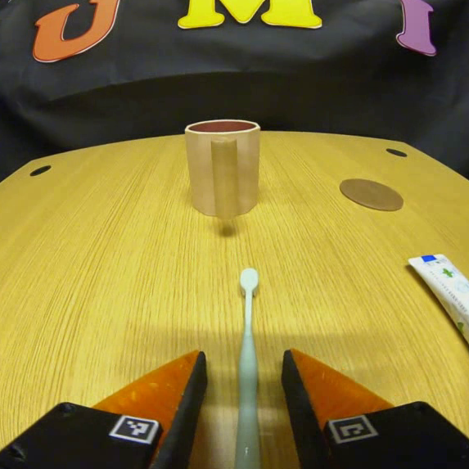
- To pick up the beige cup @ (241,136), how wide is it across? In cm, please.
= 6.7
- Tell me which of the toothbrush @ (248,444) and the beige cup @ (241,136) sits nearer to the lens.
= toothbrush
